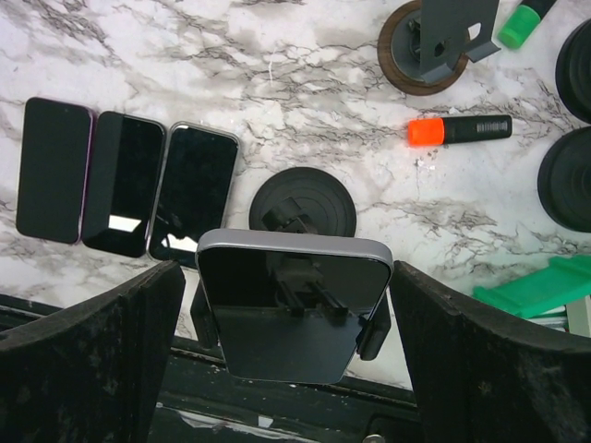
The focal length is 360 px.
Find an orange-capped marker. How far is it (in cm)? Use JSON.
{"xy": [448, 129], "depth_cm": 36.2}
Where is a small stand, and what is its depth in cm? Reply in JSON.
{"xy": [426, 43], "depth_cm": 29.4}
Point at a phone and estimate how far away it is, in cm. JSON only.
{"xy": [56, 128], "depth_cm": 36.6}
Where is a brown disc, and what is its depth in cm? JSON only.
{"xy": [413, 87], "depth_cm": 36.7}
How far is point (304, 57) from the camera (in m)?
0.370
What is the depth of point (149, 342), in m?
0.115
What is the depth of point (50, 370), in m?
0.070
